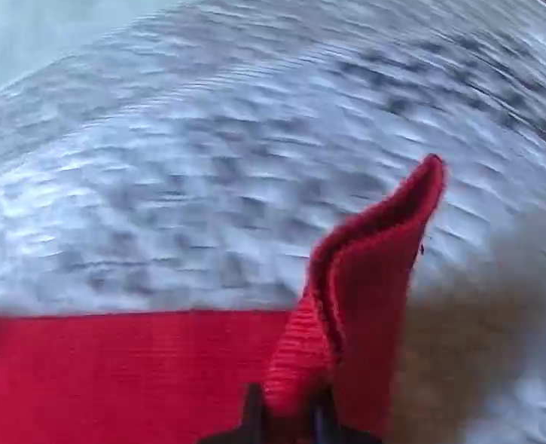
Kindly provide the distance between the point at (x=471, y=355) and the point at (x=503, y=5). Measure in inches. Just the number.

15.0

How far into the scene is the point at (x=503, y=5), counting from the camera in inches? Just the number.

16.0

Find the depth of the point at (x=204, y=263). Measure in inches. Just the number.

10.8

does the point at (x=256, y=100) exceed 29 in in distance from the camera
Yes or no?

No.

Depth reading at the point at (x=322, y=166) in inches? Just the number.

11.9

Report the point-to-point distance between the point at (x=453, y=209) and the point at (x=204, y=263). Measure in inches. Just the number.

6.1

From the camera's viewpoint, is the point at (x=453, y=209) closer in than the point at (x=471, y=355)? Yes or no?

No.

